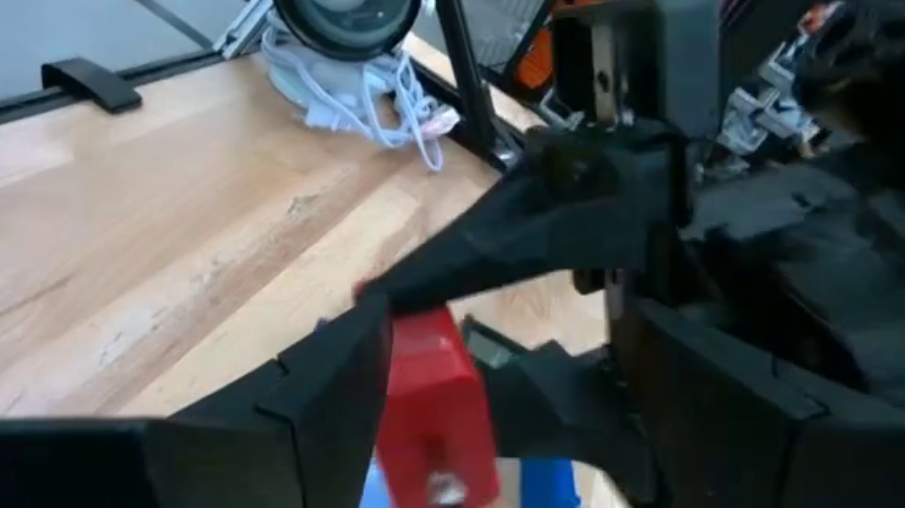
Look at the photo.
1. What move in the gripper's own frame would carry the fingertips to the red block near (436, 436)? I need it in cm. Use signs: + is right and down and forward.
[-1.4, 2.9, -0.5]
